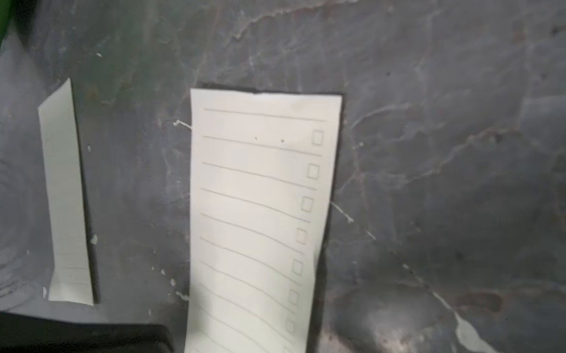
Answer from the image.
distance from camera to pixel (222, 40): 13.9 cm.
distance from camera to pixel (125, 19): 18.9 cm.
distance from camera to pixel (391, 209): 9.3 cm.
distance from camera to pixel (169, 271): 16.7 cm.
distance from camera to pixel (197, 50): 15.0 cm.
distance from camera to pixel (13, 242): 34.6 cm.
